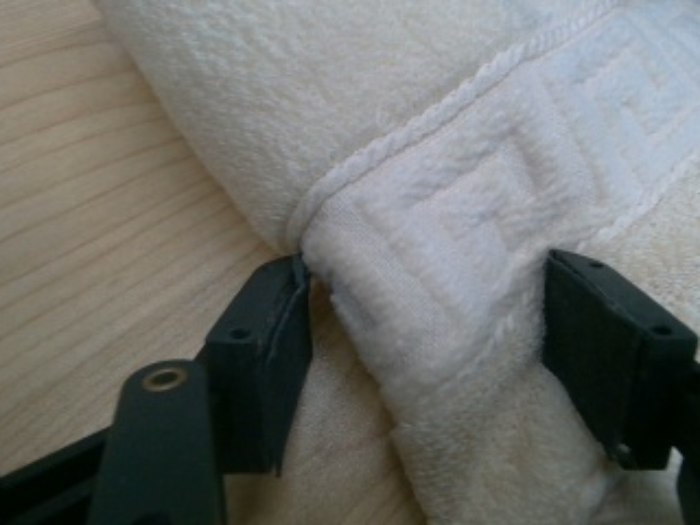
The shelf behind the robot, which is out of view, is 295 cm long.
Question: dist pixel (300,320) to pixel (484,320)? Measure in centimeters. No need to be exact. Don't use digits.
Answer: three centimetres

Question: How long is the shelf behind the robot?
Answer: The shelf behind the robot is 295 cm long.

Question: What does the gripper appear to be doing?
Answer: It appears to be grasping or handling a folded towel.

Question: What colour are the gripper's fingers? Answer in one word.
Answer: Black

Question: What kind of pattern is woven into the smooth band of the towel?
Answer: The band has a raised, angular Greek key pattern.

